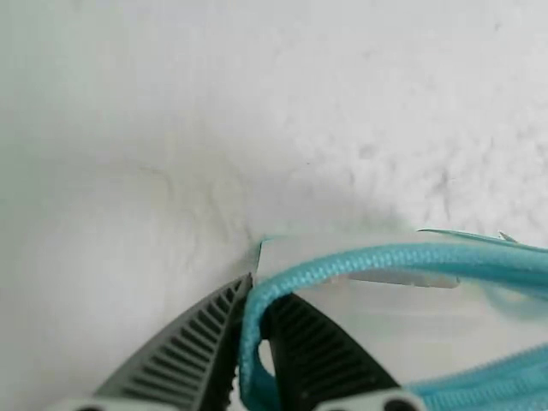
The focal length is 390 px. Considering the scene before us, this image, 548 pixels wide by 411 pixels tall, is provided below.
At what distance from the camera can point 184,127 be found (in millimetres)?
301

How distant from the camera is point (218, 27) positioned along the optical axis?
31.1 centimetres

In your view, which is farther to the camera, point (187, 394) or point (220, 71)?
point (220, 71)

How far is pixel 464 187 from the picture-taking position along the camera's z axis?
0.987 feet

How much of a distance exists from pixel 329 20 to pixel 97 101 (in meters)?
0.195

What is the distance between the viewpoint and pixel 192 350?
3.73 inches

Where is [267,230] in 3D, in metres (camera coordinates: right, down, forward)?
(-0.005, 0.018, 0.292)

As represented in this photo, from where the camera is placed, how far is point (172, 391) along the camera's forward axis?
0.081 m

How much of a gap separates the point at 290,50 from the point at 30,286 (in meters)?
0.268

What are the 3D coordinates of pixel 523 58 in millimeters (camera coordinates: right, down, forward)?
(201, -119, 311)

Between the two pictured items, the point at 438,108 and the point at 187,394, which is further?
the point at 438,108

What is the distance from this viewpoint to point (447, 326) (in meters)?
0.287

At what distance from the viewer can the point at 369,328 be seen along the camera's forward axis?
0.910 ft

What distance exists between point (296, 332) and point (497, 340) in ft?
0.820

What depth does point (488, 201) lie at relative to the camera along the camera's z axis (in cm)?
30.1

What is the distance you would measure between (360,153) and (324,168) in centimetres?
3.0
